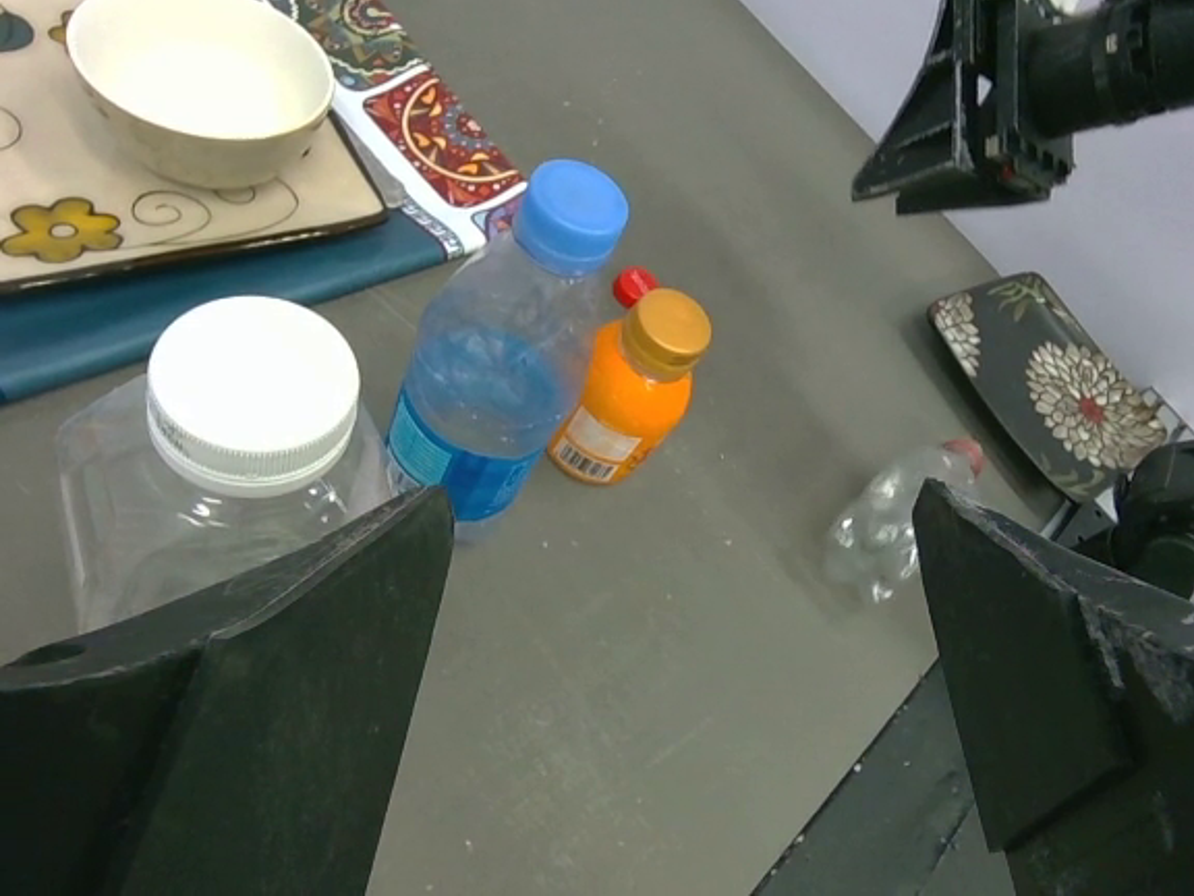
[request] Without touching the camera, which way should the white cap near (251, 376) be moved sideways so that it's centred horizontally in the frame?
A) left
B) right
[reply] B) right
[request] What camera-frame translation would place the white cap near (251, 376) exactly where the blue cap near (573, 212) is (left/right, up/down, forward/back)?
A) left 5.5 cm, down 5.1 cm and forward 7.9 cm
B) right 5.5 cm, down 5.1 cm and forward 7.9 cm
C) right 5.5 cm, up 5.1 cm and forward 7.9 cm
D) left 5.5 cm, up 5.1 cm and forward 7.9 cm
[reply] C) right 5.5 cm, up 5.1 cm and forward 7.9 cm
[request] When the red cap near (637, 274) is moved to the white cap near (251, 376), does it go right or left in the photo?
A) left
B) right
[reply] A) left
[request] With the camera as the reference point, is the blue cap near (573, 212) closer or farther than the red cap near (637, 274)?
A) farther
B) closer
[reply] B) closer
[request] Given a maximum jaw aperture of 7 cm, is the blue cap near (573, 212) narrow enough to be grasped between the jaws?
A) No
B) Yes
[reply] B) Yes
